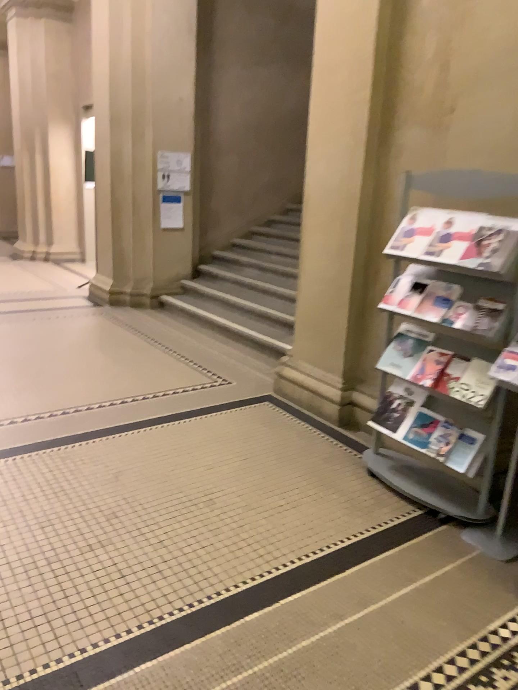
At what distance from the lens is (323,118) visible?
3.64 metres

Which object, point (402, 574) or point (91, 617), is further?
point (402, 574)

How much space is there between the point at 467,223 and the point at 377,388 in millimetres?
1177

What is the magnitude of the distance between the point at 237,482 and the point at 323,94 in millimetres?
2431

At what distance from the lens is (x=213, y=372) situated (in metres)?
4.60

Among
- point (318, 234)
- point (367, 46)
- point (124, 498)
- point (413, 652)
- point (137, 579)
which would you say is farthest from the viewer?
point (318, 234)

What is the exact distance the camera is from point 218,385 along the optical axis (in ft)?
14.2

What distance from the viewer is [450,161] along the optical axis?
296cm

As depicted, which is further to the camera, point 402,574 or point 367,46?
point 367,46

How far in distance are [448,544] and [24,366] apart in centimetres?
336

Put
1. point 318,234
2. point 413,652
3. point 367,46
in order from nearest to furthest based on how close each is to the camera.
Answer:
point 413,652, point 367,46, point 318,234

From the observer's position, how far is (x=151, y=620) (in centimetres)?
201

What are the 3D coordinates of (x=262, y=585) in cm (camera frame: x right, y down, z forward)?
(1, 96, 221)

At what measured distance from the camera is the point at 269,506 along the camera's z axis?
276 cm

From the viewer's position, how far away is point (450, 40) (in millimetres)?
2936

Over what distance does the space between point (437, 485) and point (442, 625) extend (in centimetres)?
93

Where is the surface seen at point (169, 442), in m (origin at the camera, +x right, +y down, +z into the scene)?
(-0.52, 0.62, 3.39)

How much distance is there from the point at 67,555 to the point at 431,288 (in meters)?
2.05

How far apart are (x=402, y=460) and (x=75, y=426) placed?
6.40ft

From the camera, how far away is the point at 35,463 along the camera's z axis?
303 cm

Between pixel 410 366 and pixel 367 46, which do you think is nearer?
pixel 410 366

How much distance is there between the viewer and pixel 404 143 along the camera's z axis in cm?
326

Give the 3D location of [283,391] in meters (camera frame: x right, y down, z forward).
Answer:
(0.19, 0.39, 4.19)
